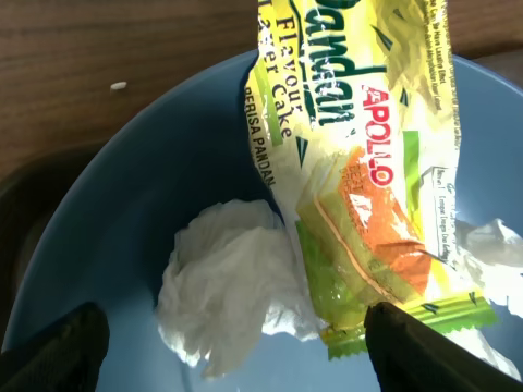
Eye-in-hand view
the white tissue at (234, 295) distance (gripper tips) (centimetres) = 1
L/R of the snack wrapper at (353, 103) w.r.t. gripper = right
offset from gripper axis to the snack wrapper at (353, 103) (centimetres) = 3 right and 5 up
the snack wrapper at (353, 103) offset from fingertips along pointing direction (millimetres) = 30
